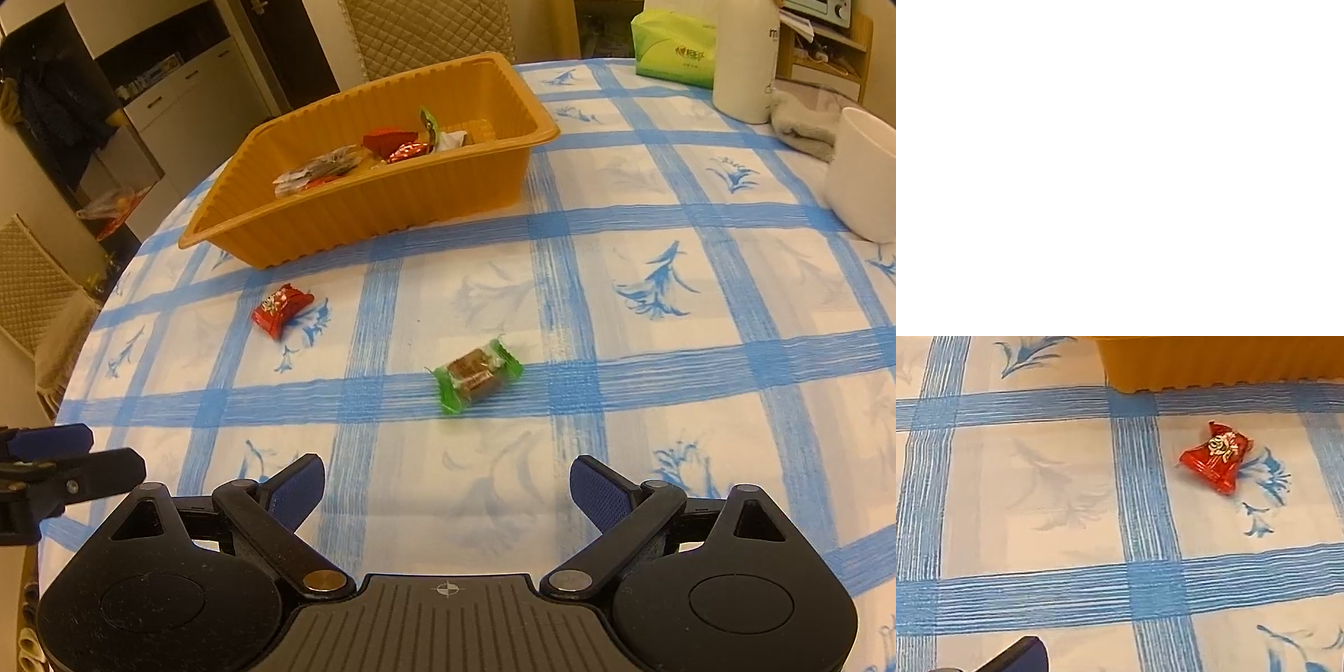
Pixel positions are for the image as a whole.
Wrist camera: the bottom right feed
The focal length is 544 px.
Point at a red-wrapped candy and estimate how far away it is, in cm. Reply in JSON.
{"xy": [1216, 457], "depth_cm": 27.5}
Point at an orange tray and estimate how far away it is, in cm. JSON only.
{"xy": [1283, 358], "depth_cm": 31.1}
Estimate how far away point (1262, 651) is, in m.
0.234
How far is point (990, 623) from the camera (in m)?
0.221
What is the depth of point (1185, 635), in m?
0.232
